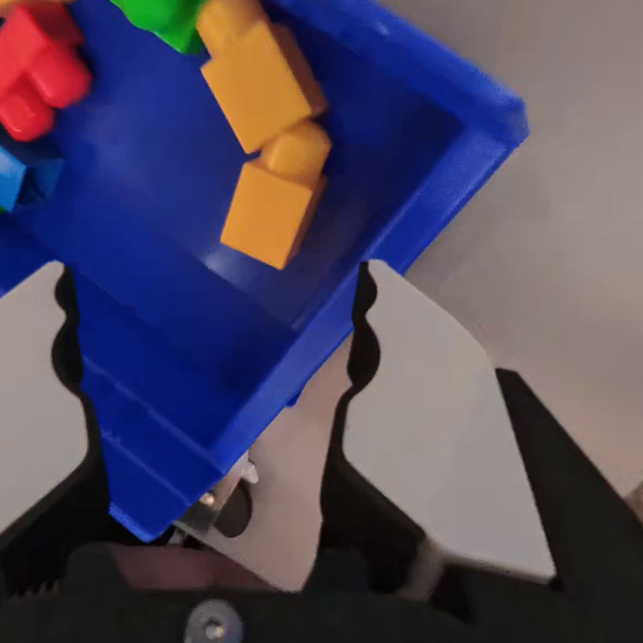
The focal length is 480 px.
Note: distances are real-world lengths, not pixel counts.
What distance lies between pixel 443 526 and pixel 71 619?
0.046 metres

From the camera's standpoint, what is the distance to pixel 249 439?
0.237m

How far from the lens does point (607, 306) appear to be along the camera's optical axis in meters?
0.224

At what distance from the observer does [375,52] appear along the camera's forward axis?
150 millimetres

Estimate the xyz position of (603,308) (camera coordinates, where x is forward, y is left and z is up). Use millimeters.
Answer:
(225, -110, 7)

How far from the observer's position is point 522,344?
0.786ft

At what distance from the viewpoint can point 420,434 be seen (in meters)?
0.081

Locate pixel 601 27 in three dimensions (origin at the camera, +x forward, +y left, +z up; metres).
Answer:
(0.183, -0.092, 0.101)

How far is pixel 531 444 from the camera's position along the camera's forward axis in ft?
0.274

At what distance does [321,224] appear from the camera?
0.233 metres

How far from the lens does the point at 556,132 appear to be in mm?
200

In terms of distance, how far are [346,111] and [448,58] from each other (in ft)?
0.353

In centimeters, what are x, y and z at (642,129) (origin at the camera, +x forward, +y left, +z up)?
(19.5, -10.9, 6.9)

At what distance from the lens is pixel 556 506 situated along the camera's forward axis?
75 mm
